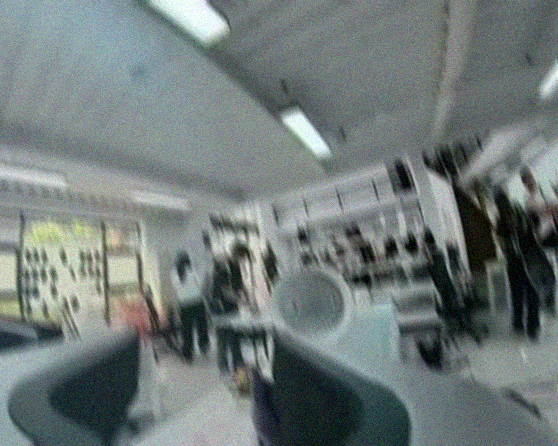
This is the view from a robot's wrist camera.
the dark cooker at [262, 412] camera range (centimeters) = 49
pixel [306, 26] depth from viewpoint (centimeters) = 153
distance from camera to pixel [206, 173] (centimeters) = 366
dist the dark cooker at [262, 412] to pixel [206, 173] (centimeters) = 362
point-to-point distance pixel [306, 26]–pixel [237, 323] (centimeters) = 264
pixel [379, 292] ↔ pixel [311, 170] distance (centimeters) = 231
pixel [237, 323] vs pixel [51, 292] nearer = pixel [237, 323]
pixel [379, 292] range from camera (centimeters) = 347
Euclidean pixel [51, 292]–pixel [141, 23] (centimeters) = 450
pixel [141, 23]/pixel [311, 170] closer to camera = pixel [141, 23]
